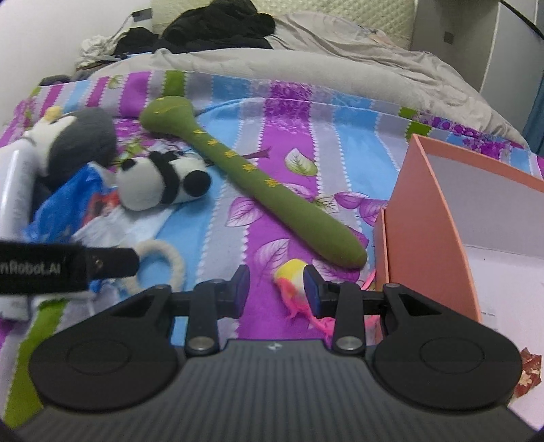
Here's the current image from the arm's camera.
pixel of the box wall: 425,221
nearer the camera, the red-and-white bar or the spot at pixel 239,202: Red-and-white bar not visible
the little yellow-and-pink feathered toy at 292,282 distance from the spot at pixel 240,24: 84.8 cm
